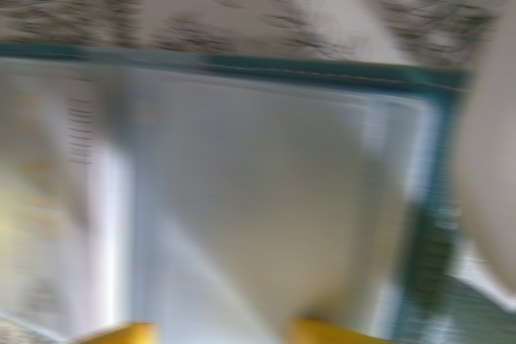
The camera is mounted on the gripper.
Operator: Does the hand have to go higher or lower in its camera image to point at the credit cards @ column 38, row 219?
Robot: Up
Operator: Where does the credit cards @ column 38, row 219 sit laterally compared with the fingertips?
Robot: 6 centimetres left
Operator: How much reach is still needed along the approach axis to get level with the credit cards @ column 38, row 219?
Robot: Around 3 centimetres
